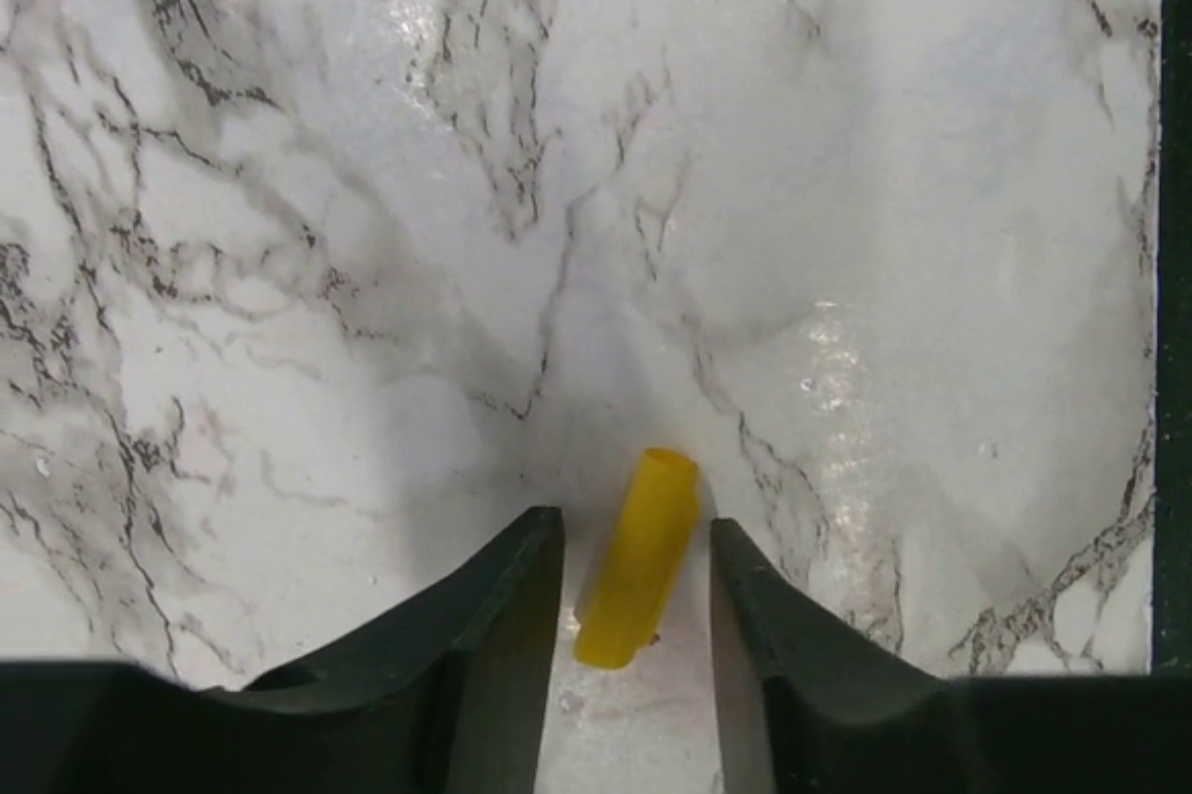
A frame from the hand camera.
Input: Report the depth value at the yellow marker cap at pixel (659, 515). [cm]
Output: ~14.9 cm.
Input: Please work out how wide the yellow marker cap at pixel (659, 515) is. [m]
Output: ~0.014 m.
